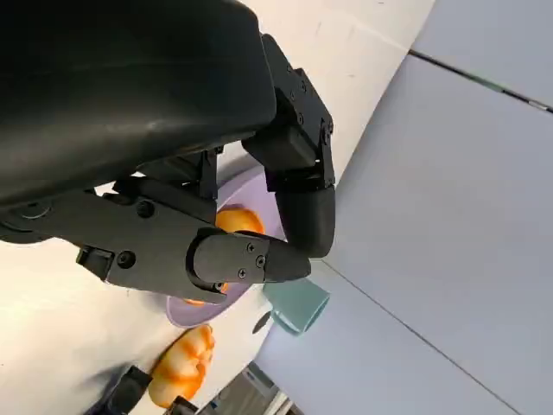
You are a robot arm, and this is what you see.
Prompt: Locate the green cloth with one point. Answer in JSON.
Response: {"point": null}

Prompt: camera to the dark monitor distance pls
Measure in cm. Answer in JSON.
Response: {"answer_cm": null}

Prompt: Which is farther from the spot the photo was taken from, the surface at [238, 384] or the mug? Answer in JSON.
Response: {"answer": "surface at [238, 384]"}

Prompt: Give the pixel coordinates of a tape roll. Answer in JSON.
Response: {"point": null}

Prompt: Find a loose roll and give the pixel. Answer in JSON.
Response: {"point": [181, 373]}

